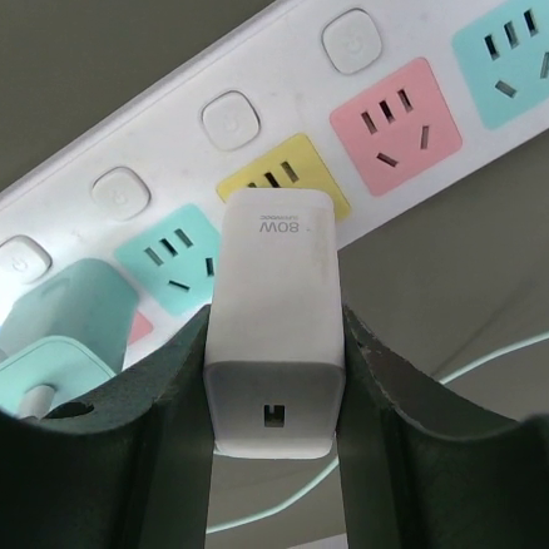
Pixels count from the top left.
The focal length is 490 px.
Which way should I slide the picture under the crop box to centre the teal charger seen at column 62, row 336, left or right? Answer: right
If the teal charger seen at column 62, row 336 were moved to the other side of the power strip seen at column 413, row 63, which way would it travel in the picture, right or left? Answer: right
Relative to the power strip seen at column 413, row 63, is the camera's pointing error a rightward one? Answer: no
